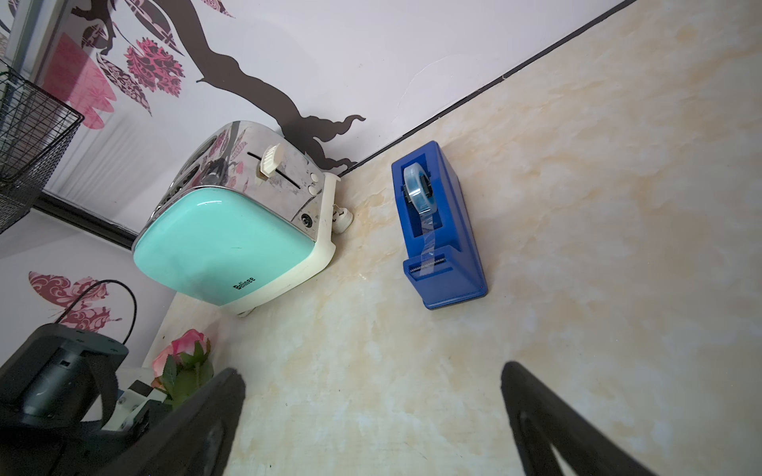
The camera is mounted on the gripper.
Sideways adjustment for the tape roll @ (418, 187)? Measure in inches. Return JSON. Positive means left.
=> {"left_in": -1.7}
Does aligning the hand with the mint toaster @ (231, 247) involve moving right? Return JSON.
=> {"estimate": false}
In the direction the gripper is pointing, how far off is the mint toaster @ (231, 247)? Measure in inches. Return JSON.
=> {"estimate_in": 9.1}
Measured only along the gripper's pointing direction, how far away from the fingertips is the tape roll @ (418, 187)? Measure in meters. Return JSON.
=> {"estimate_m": 0.184}
